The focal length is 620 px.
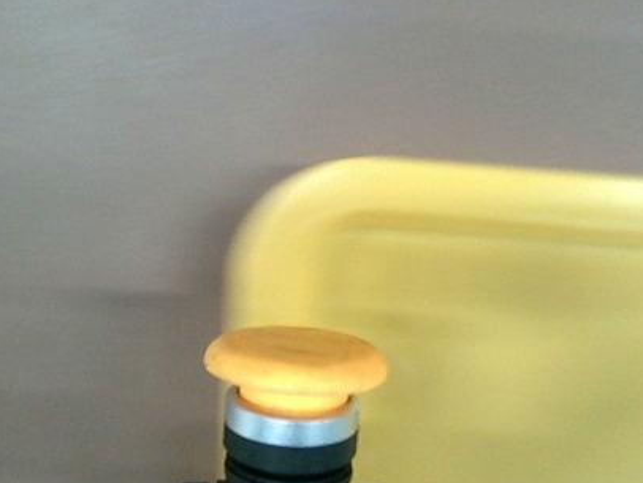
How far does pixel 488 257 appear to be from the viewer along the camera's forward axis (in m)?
0.202

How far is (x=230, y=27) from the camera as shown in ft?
0.629

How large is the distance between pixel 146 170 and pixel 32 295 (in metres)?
0.059

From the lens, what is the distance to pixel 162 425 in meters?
0.213

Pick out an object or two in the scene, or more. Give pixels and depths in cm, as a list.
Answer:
- yellow button [290, 423]: 11.9 cm

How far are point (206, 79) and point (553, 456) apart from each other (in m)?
0.175

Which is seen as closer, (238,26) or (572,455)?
(238,26)

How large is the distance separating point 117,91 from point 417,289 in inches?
4.49

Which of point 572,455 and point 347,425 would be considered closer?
point 347,425

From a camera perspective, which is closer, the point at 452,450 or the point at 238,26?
the point at 238,26

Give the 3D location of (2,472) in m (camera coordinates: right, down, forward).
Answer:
(-0.117, 0.085, 0.217)

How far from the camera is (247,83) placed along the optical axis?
0.194m

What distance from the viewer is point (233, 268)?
20.4 cm

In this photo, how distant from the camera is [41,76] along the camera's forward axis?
195 mm

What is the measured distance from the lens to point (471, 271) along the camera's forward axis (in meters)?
0.203

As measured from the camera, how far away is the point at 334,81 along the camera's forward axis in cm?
19.3

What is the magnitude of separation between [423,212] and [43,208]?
0.122m

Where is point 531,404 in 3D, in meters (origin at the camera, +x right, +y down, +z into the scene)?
(0.074, 0.057, 0.211)
